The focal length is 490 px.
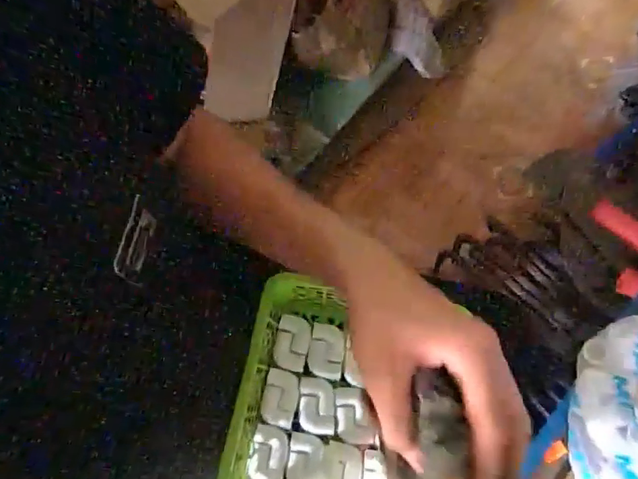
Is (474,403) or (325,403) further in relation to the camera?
(325,403)

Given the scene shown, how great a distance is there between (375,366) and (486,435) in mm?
75

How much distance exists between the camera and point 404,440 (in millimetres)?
287

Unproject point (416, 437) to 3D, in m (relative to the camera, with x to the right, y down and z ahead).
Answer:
(0.055, 0.112, 0.280)

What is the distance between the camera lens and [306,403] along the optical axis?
1.754 feet

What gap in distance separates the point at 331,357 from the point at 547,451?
224 mm

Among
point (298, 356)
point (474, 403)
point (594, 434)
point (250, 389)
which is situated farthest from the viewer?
point (298, 356)

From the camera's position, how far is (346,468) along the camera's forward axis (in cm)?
51.8

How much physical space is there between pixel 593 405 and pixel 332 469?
26.4 centimetres

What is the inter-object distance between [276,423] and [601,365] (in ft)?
1.025

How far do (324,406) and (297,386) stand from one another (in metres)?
0.035

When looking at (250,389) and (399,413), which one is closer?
(399,413)

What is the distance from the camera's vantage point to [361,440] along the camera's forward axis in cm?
52.4

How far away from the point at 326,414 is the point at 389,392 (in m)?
0.248

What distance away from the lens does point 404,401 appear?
0.297m

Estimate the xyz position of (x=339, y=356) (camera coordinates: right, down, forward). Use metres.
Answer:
(0.023, 0.129, 0.542)

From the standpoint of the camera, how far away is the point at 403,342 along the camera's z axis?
314 mm

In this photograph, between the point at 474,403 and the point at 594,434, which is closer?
the point at 474,403

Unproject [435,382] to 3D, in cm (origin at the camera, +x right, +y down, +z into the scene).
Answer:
(6.9, 8.5, 29.3)

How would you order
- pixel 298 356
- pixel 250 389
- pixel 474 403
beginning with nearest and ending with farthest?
pixel 474 403
pixel 250 389
pixel 298 356

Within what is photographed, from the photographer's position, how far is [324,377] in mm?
539

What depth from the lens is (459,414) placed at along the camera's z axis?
279 millimetres

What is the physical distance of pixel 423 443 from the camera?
273 millimetres
